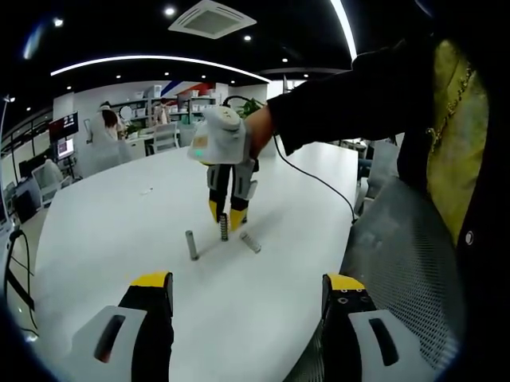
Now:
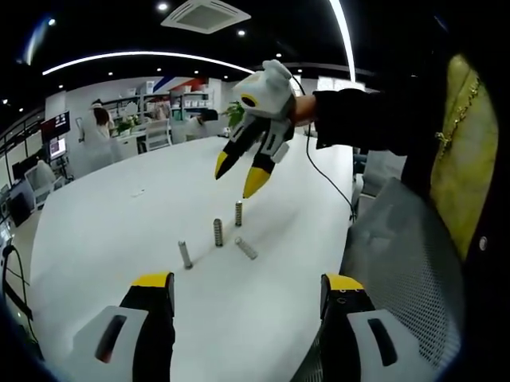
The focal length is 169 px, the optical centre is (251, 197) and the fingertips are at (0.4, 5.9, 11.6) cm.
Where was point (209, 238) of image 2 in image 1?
[215, 231]
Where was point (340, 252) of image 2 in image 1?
[341, 253]
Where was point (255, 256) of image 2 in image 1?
[259, 250]
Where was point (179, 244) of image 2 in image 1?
[186, 234]
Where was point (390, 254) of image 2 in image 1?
[389, 254]
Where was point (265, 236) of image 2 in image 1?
[269, 232]
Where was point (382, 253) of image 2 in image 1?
[381, 253]
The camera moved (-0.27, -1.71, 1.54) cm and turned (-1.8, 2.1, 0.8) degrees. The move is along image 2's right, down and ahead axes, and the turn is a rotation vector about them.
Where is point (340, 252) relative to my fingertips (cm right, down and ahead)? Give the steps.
Match in image 1: (341, 253)
Lens distortion: too large to triangulate
Depth: about 29.4 cm
Right of the camera: about 18.1 cm
Down from the camera: about 11.1 cm
Offset = (right, down, depth) - fingertips = (18.1, 11.1, 29.4) - (0.4, 5.9, 11.6) = (17.7, 5.2, 17.8) cm
Would the fingertips close on that exact spot? no
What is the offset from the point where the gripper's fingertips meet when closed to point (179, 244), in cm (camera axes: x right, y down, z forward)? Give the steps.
Match in image 1: (186, 234)
Lens distortion: too large to triangulate
Depth: about 22.6 cm
Right of the camera: about -10.5 cm
Down from the camera: about 6.9 cm
Offset = (right, down, depth) - fingertips = (-10.5, 6.9, 22.6) - (0.4, 5.9, 11.6) = (-10.9, 1.0, 11.0) cm
Would the fingertips close on that exact spot? no
